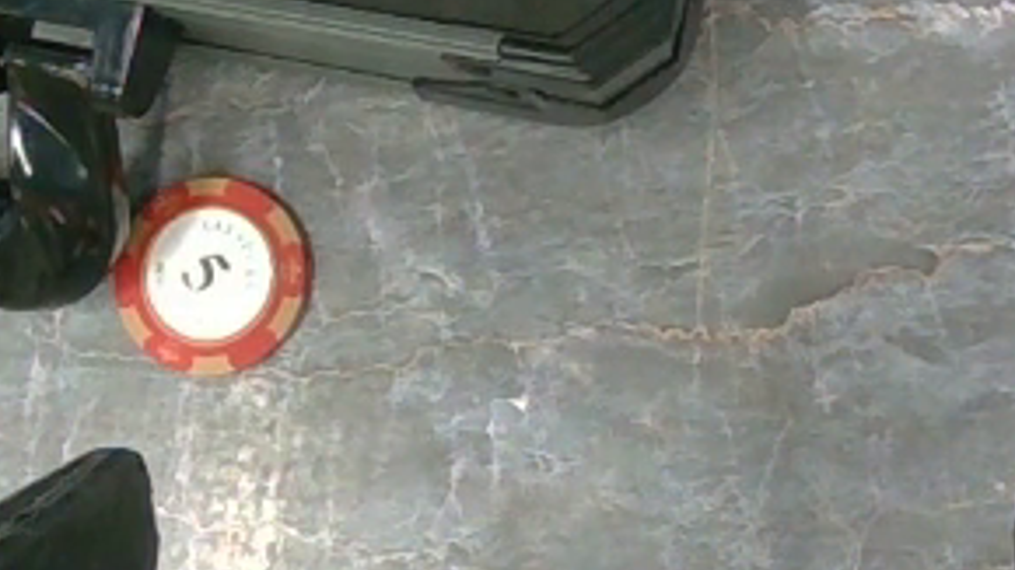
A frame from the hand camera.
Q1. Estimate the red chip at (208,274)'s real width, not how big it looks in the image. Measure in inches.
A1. Somewhere near 1.6 in.

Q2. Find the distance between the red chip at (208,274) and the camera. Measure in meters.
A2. Somewhere near 0.301 m.

